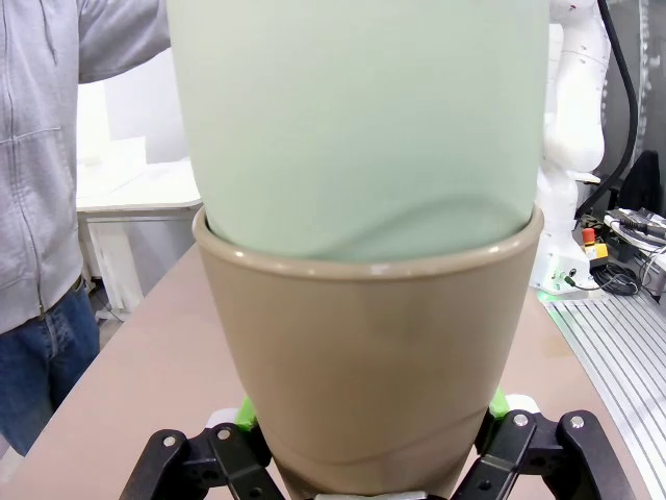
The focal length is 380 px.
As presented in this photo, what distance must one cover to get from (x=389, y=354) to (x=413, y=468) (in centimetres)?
4.4

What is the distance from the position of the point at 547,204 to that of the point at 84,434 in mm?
908

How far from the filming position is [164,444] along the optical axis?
8.8 centimetres

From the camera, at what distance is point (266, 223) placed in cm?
6.4

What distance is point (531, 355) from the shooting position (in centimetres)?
40.7

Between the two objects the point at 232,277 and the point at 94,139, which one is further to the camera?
the point at 94,139

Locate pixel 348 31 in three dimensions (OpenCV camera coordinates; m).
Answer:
(0.002, -0.032, 0.047)

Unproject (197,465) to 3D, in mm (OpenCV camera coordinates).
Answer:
(-37, 56, 87)

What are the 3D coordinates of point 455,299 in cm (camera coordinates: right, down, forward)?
(2.1, 0.8, 6.4)

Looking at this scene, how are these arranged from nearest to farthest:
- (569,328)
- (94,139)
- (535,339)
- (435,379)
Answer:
(435,379) → (535,339) → (569,328) → (94,139)

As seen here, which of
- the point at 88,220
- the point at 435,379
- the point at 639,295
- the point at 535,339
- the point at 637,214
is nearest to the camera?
the point at 435,379

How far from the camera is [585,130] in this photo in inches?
24.01

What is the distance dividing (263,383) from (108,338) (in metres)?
2.28

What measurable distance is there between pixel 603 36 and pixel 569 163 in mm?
300

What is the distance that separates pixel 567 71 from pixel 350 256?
0.83 m

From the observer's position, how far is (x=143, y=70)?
1790 mm

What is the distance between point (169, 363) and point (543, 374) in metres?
0.44

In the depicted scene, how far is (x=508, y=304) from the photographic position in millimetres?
73

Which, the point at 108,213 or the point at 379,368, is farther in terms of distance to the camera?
the point at 108,213

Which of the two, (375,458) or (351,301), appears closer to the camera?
(351,301)

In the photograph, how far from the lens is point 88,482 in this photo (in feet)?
0.80

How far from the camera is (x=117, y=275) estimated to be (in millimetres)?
1992

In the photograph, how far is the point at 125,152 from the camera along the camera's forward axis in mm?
1228
